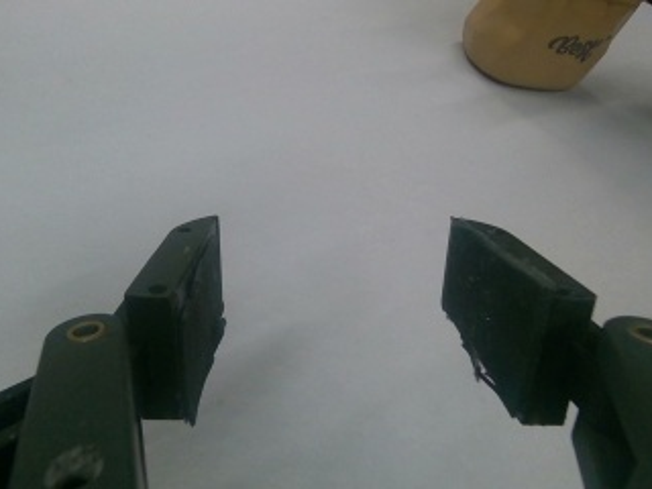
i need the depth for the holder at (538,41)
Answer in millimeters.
263 millimeters.
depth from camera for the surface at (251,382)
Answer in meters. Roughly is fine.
0.13 meters.
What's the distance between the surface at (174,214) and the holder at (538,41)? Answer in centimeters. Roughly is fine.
23 centimeters.
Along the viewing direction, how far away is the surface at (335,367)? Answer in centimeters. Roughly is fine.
14 centimeters.
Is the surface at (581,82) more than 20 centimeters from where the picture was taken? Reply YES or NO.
YES.
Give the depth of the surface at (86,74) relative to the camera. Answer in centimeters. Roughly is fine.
20 centimeters.
